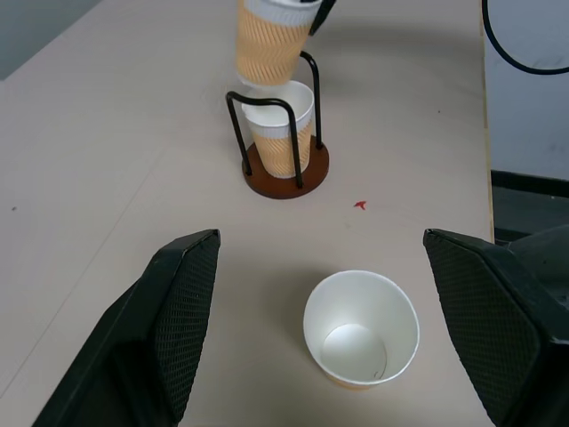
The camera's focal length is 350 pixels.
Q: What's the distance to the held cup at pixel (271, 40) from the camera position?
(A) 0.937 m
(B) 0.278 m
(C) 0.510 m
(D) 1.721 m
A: (B)
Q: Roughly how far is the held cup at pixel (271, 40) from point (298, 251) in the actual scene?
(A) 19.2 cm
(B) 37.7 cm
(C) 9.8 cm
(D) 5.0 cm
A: (A)
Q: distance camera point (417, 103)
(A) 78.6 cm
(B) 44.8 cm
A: (B)
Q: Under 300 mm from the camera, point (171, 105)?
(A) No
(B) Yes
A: (A)
